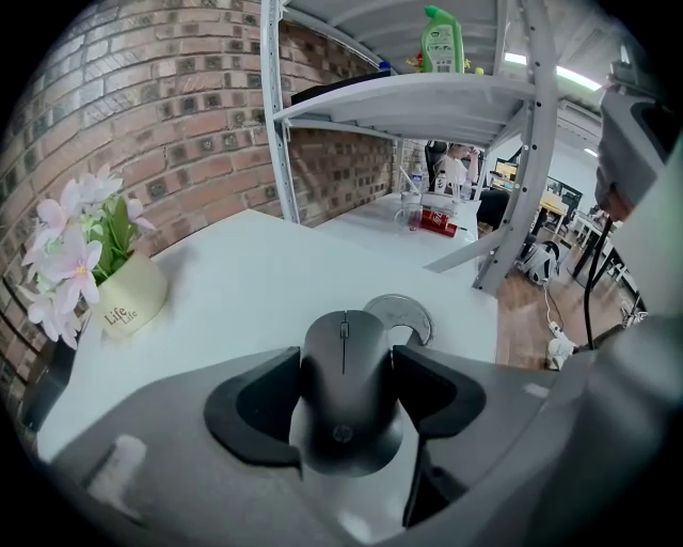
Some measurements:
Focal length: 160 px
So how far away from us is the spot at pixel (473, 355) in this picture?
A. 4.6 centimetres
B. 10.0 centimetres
B

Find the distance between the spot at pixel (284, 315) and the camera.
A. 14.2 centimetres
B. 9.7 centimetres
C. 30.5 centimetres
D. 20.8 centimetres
A

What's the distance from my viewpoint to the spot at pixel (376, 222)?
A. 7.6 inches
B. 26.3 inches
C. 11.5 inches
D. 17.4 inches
B

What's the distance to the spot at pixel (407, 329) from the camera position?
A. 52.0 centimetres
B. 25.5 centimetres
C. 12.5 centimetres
C

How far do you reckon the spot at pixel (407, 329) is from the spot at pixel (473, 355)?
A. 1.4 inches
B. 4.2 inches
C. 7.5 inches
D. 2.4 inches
D

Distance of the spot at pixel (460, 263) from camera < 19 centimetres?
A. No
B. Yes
A

